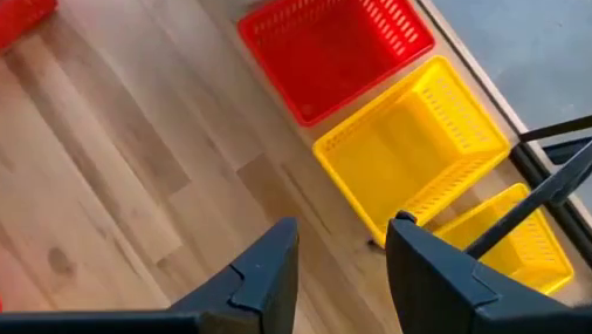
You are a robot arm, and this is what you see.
Between the surface at x=227, y=293 and the surface at x=160, y=197, the one more in the foreground is the surface at x=227, y=293.
Of the two, the surface at x=170, y=45 and the surface at x=400, y=18, the one nearest the camera is the surface at x=400, y=18.
The yellow basket near x=413, y=147 lies at roughly 39.7 centimeters from the camera.
The estimated distance from the yellow basket near x=413, y=147 to the surface at x=78, y=306 is 37.5 centimeters.
The camera is separated from the surface at x=78, y=306 by 38.2 centimeters.
